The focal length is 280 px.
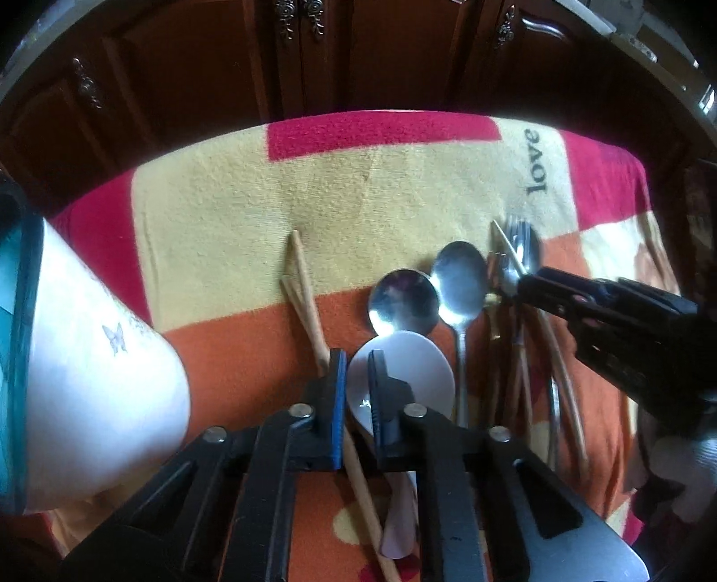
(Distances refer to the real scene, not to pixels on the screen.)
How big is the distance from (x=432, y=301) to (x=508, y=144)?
0.14 m

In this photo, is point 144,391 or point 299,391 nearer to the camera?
point 144,391

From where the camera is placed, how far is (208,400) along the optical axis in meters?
0.13

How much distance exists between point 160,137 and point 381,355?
621 mm

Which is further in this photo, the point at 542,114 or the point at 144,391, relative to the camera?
the point at 542,114

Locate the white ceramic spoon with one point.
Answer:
(403, 372)

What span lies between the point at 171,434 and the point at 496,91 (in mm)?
808

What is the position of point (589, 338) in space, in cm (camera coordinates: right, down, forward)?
(9.7, 2.0, 8.5)

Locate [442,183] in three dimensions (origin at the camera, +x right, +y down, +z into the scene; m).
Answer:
(0.054, -0.068, 0.162)

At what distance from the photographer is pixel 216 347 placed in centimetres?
14.1

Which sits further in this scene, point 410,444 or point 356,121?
point 356,121

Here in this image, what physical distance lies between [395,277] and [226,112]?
527mm

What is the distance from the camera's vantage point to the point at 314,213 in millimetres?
153

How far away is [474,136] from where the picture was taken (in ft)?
0.52

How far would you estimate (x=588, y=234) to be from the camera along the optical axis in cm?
18.7

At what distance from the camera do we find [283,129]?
0.454 ft

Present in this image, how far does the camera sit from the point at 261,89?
405mm

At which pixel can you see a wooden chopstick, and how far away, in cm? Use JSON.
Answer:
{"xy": [309, 309], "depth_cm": 14.2}

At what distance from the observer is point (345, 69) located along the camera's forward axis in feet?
1.34
